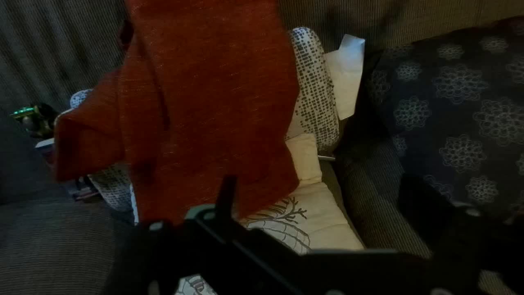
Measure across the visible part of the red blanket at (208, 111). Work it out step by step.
Physical span ≈ 40.1 cm
Opposite edges: (71, 111), (292, 111)
Span in the image = 292 − 71 = 221 px
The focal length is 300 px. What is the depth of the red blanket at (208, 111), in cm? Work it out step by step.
Distance = focal length × physical span / span in the image = 300 × 40.1 / 221 = 54.4 cm
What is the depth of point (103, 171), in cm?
64.0
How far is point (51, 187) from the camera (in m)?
0.78
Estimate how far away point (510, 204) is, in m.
0.54
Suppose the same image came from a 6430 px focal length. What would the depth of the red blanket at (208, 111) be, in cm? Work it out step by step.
Distance = focal length × physical span / span in the image = 6430 × 40.1 / 221 = 1166.7 cm
